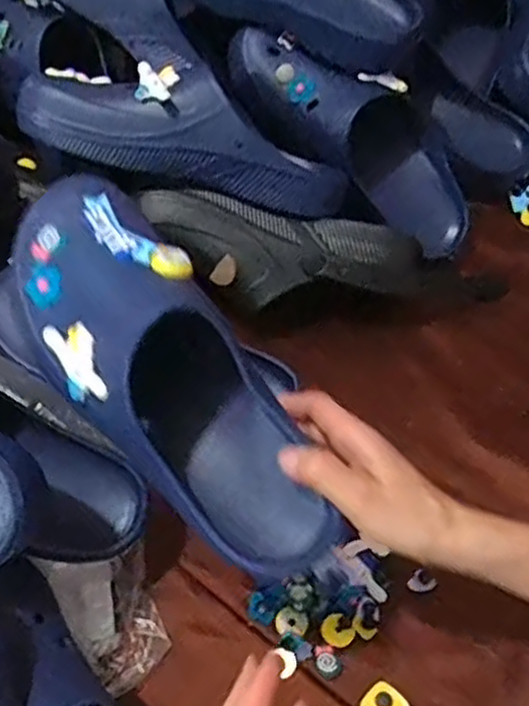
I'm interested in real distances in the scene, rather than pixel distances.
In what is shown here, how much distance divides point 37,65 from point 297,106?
0.26 metres

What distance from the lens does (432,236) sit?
73.7cm

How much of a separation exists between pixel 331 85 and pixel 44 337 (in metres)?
0.42

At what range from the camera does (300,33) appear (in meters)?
0.70

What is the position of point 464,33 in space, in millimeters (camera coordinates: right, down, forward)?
(246, -391, 920)

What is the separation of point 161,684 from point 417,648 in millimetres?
191

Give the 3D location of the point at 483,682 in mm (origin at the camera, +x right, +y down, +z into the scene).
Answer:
(158, 238, 495)

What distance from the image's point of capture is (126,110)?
631 millimetres

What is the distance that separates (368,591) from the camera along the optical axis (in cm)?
53.3

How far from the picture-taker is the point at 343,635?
1.672 feet

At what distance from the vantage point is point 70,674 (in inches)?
16.55

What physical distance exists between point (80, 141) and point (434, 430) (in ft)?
1.31

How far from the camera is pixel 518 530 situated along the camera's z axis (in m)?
0.39

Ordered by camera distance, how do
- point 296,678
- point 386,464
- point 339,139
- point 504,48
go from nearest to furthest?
point 386,464
point 296,678
point 339,139
point 504,48

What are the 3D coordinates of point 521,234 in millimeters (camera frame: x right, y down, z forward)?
(281, -128, 797)

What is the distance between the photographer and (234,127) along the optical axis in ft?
2.08

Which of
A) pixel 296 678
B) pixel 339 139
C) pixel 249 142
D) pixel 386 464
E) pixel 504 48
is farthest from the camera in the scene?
pixel 504 48

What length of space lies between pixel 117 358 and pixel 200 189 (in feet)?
0.97

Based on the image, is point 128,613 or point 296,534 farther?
point 128,613

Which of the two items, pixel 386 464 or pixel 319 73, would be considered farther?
pixel 319 73

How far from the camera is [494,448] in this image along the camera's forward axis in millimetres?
621

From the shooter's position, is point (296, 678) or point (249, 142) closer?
point (296, 678)

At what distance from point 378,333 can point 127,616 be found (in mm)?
334
